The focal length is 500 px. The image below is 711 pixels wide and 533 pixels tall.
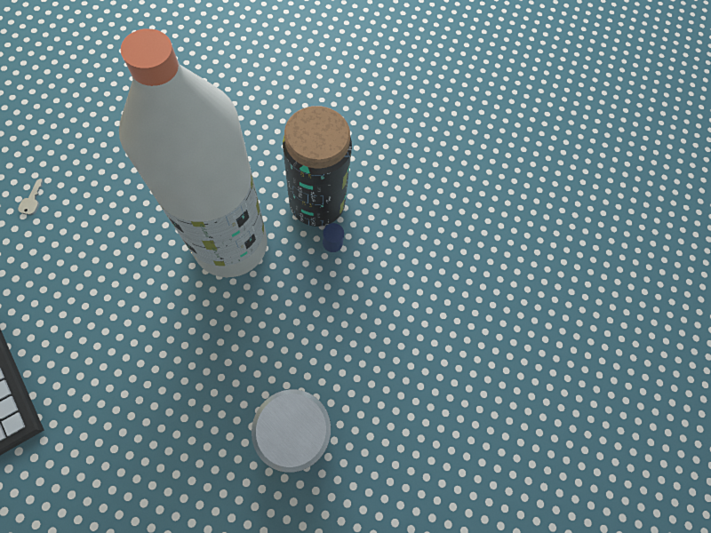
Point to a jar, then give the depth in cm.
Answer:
(316, 164), 47.6 cm

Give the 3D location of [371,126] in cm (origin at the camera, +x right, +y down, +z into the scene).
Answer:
(2.2, -18.6, 66.4)

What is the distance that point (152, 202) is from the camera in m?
0.605

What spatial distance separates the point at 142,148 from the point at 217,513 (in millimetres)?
361

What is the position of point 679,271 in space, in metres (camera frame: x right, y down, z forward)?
(0.406, 0.006, 0.626)

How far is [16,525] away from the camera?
48.2cm

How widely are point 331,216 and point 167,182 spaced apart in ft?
0.798

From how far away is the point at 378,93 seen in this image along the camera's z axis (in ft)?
2.240

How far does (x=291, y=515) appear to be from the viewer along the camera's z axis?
502mm

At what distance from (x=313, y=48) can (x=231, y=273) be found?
0.350 meters

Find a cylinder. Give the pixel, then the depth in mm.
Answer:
(332, 237), 573 mm

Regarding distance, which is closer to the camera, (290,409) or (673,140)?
(290,409)

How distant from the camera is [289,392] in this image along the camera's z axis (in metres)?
0.426

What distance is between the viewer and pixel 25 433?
0.497 meters

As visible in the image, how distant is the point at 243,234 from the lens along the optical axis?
0.495 m

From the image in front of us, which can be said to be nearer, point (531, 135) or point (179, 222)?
point (179, 222)

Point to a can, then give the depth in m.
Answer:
(291, 431), 0.414 m

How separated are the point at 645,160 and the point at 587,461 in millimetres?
407

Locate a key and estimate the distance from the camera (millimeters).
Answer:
(31,200), 590 millimeters

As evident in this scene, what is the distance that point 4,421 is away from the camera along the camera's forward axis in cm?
49.6
